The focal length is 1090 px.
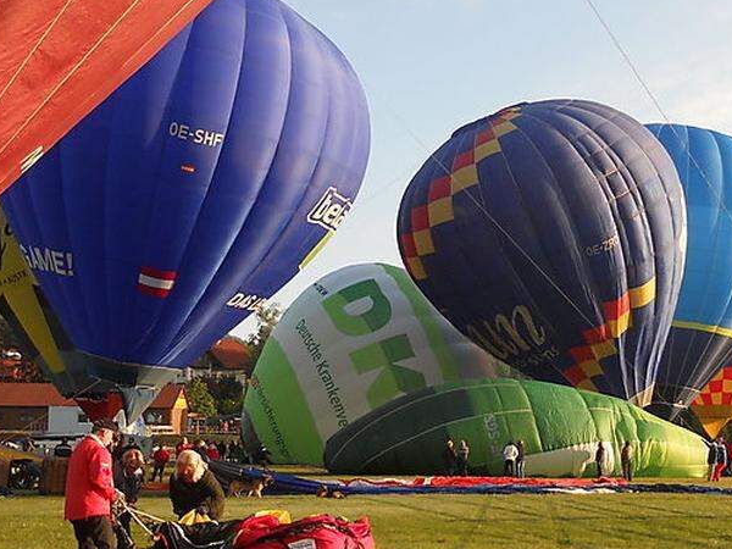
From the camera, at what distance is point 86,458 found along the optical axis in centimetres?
772

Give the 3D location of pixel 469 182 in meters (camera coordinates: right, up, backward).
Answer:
(2.63, 2.33, -27.49)

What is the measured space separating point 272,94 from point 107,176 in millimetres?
3322

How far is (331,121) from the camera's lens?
21.5 meters

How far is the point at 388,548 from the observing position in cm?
1028

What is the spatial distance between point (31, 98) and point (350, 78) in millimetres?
12737

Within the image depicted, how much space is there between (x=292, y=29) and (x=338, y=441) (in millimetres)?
8746

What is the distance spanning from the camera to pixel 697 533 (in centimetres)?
1147

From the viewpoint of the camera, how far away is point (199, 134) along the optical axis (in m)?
19.8

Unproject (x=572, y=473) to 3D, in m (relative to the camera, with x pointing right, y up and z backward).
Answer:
(4.48, -4.33, -23.11)

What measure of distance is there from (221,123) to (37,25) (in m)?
9.58

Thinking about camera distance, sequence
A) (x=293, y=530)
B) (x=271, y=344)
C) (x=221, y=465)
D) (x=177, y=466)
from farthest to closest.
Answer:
(x=271, y=344), (x=221, y=465), (x=177, y=466), (x=293, y=530)

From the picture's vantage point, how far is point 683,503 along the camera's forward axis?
54.5ft

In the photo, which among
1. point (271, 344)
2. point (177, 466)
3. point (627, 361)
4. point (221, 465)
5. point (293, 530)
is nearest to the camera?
point (293, 530)

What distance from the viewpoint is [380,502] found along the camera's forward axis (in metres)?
16.8

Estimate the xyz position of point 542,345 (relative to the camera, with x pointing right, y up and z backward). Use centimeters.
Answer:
(454, -184, -2760)

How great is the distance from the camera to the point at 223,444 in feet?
138

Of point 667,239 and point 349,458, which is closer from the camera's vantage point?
point 349,458

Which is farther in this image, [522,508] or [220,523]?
[522,508]

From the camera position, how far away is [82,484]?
25.1ft

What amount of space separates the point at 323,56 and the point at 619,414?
10.3 meters

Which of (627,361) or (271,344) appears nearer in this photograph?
(627,361)

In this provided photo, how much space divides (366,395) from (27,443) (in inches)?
575
